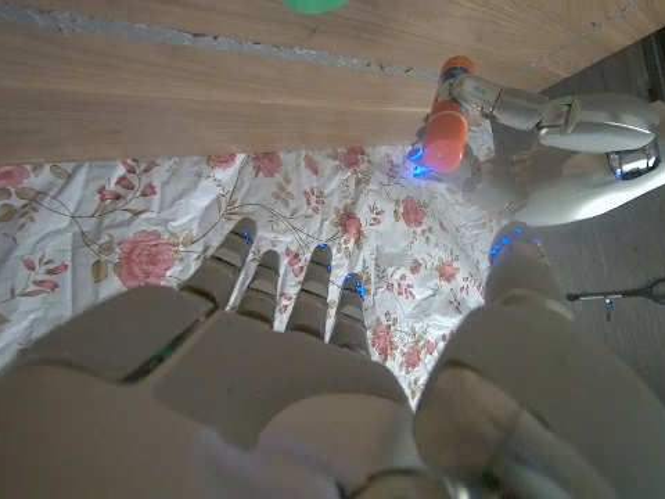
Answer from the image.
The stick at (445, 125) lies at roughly 215 millimetres from the camera.
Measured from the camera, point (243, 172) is 582 millimetres away.
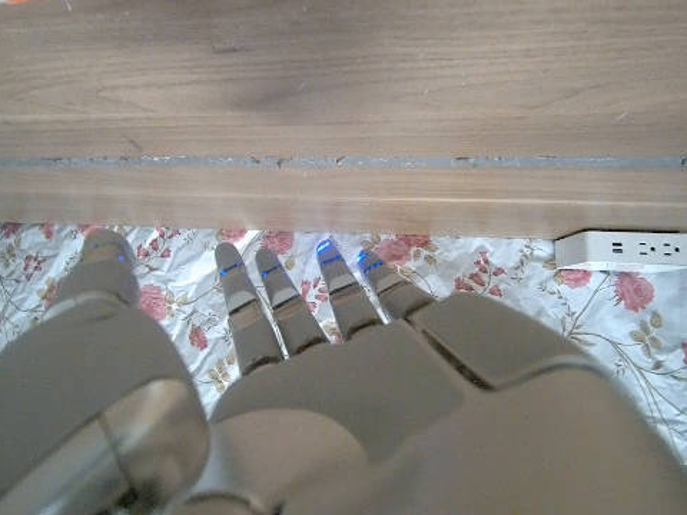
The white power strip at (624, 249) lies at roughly 501 millimetres from the camera.
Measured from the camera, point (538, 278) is 561 millimetres away.
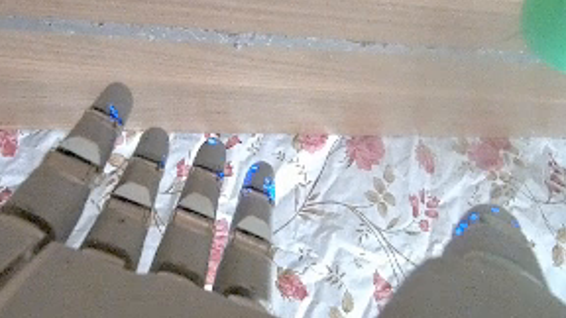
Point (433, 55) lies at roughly 395 millimetres from the camera.
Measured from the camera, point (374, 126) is 618 millimetres away.
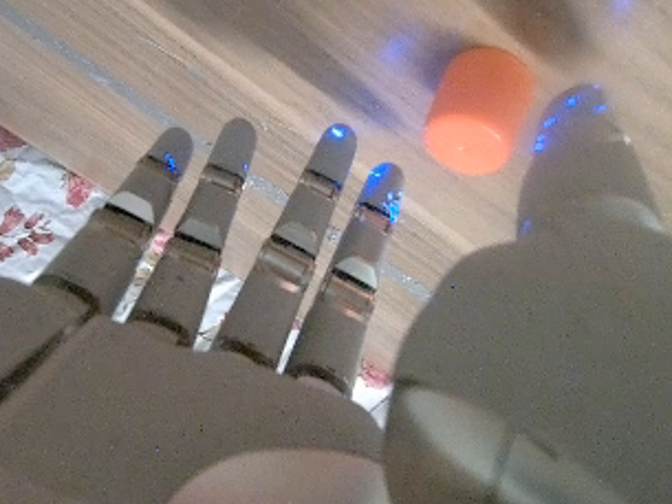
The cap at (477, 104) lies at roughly 145 millimetres from the camera.
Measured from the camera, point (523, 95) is 151 millimetres away.
